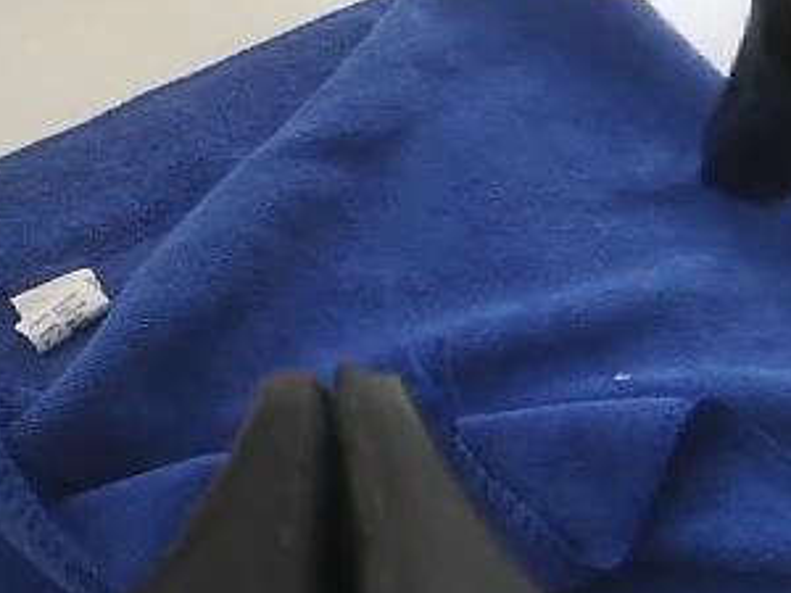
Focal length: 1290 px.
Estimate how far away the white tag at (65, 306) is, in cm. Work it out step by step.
Physical size: about 2.8 cm
Endpoints: (16, 331), (101, 289)
Apparent size = sqrt((101 - 16)^2 + (331 - 289)^2) = 95 px
Distance from the camera = focal length * physical size / apparent size = 1290 * 2.8 / 95 = 38.0 cm
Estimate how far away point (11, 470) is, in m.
0.36
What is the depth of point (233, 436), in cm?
37.3
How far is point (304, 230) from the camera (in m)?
0.41
